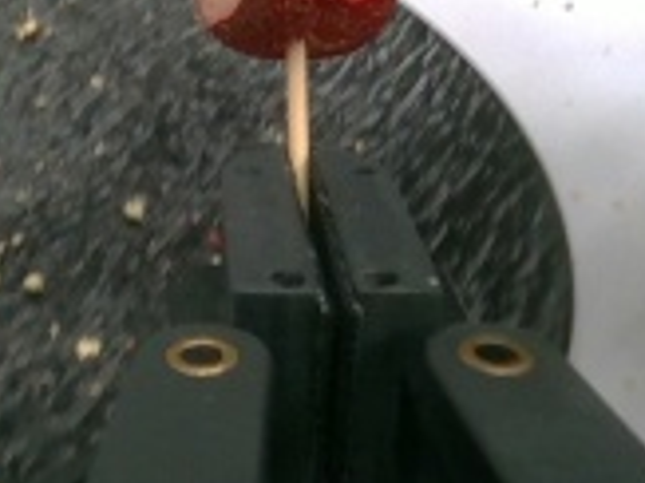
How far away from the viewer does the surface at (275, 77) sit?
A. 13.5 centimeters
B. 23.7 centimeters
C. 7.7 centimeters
B
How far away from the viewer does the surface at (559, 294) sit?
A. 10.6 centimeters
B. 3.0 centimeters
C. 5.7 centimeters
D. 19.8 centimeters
D
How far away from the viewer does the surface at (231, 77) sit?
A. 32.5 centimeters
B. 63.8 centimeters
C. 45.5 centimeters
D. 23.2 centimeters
D
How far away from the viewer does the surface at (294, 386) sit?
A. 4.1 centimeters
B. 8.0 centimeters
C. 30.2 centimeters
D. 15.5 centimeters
B
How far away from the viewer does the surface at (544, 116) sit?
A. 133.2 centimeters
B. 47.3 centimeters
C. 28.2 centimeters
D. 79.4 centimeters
C
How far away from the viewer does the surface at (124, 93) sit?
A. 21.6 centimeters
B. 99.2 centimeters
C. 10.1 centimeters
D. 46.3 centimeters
A
